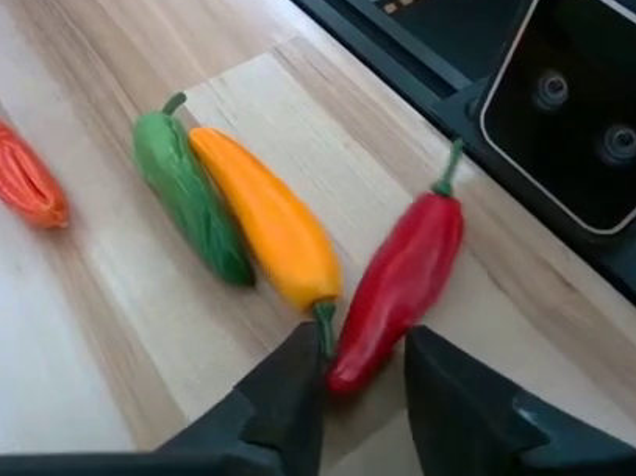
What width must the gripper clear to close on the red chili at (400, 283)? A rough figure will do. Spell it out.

Two centimetres.

